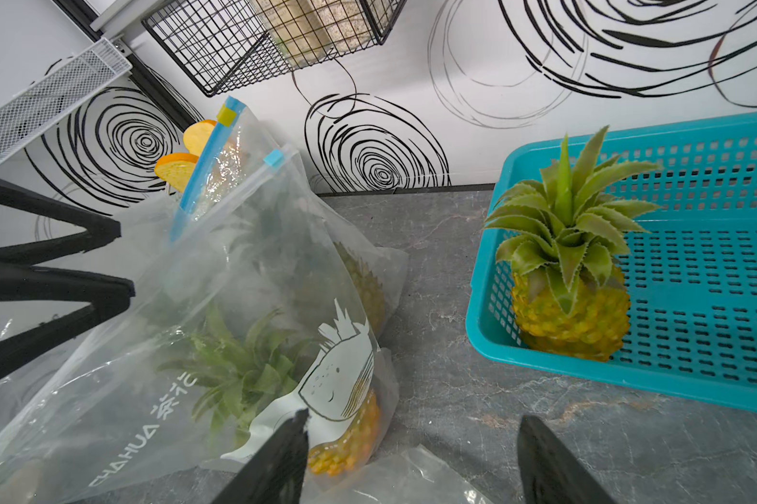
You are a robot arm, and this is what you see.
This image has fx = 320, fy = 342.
The left/right displacement of the teal basket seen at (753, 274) relative to the tool tip is 33 cm right.
The pineapple seen at (570, 324) lies roughly 21 cm from the fingertips.
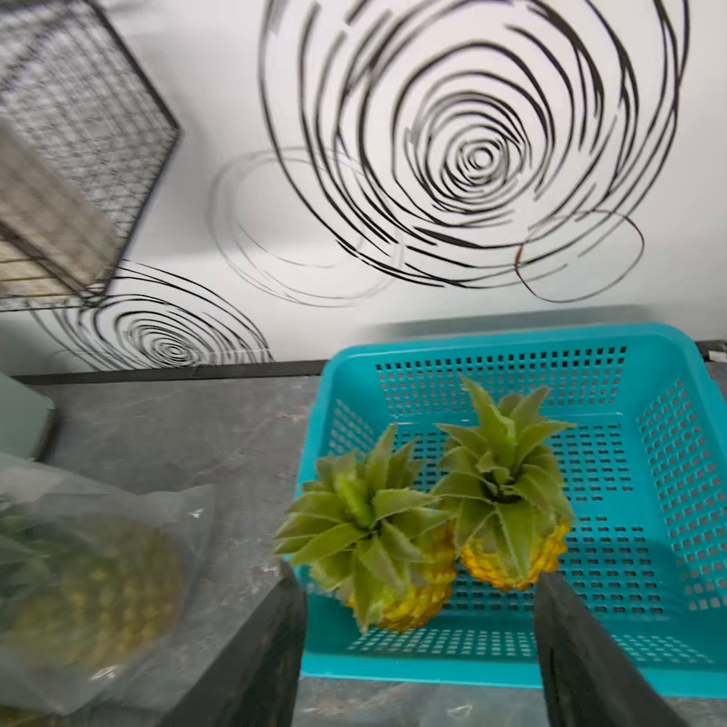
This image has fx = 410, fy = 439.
The left/right displacement of the bag seen at (22, 574) relative to the tool tip is 27 cm left.
The teal basket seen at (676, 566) lies roughly 36 cm from the fingertips.
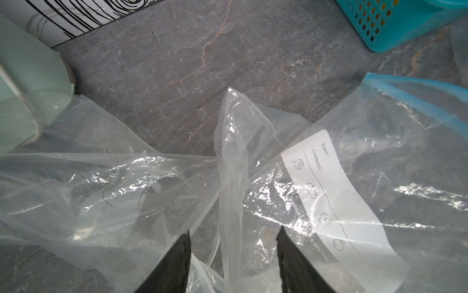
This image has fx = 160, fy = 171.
The left/right displacement of the teal basket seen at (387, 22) relative to the tool tip is 19 cm right.
The bag seen at (103, 199) lies roughly 17 cm from the fingertips.
